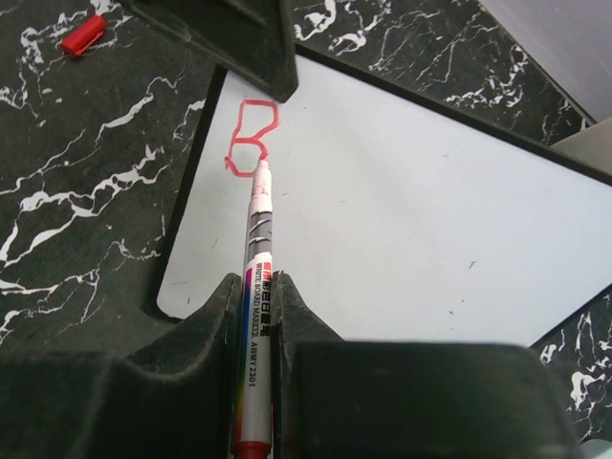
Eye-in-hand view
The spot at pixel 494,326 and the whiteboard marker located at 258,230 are 0.24 meters apart.
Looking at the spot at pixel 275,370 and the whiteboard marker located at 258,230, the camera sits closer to the spot at pixel 275,370.
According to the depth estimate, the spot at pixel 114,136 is 0.33 meters from the camera.
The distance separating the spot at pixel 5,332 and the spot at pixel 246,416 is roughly 0.26 meters.
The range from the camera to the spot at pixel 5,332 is 0.28 meters.
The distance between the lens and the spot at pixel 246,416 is 0.11 meters.
